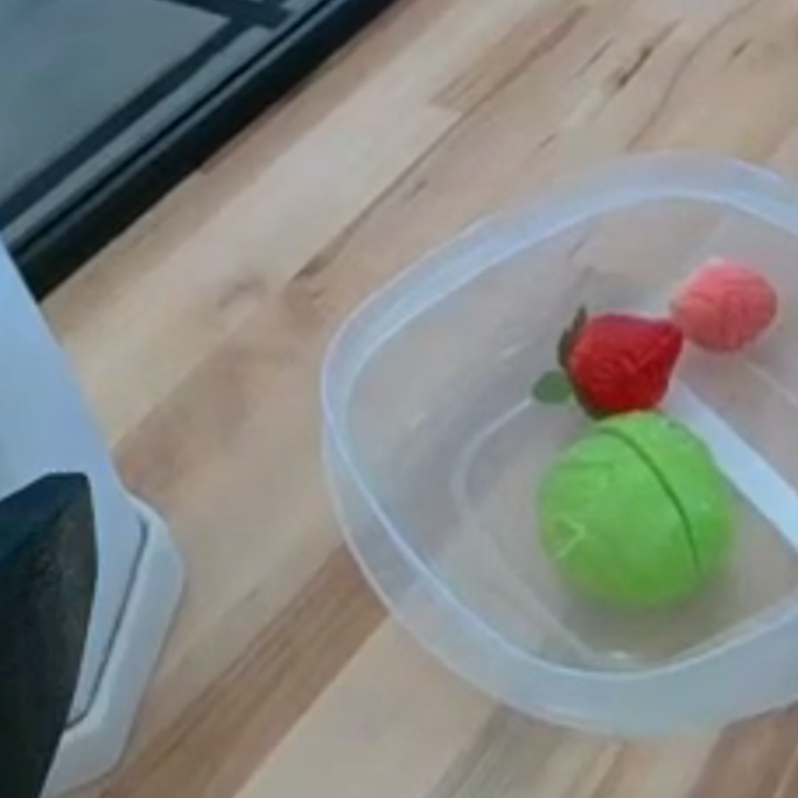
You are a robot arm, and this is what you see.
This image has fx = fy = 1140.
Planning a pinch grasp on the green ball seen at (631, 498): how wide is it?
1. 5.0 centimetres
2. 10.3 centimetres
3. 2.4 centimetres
1.
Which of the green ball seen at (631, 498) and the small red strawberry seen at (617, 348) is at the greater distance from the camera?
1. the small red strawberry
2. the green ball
1.
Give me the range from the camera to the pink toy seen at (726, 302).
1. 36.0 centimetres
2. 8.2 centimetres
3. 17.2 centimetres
1.
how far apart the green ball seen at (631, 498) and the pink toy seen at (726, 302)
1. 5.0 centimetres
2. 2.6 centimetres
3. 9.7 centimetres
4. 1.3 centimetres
3.
